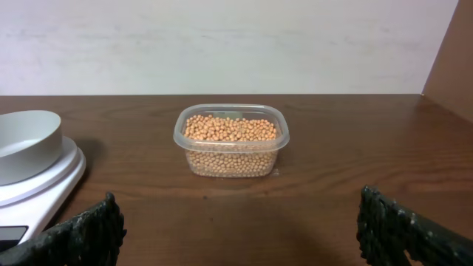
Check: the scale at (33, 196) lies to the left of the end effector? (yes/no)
yes

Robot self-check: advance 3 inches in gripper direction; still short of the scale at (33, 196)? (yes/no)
yes

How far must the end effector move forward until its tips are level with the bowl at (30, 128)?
The bowl at (30, 128) is 9 inches ahead.

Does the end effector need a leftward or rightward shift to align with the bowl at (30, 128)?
That's left.

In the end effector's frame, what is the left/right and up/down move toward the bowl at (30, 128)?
In the tool frame, pointing the fingers straight at the bowl at (30, 128) calls for a shift of 11 inches to the left and 2 inches down.

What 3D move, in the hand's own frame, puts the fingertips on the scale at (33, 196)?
Move the gripper 9 inches to the left, 4 inches down and 6 inches forward.

